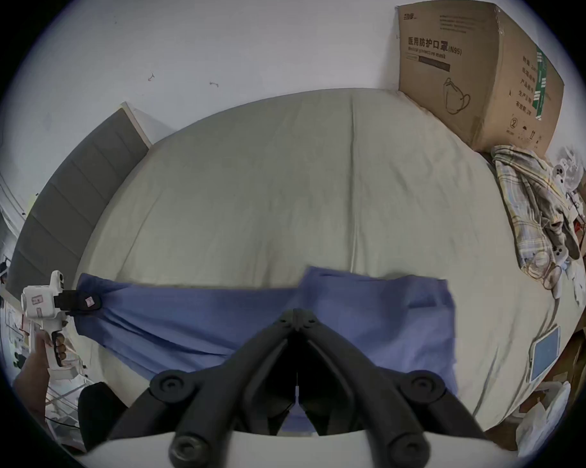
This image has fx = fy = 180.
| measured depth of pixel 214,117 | 740 mm |
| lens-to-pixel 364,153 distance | 341 mm |
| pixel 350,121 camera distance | 437 mm |
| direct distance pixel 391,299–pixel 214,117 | 1003 mm |
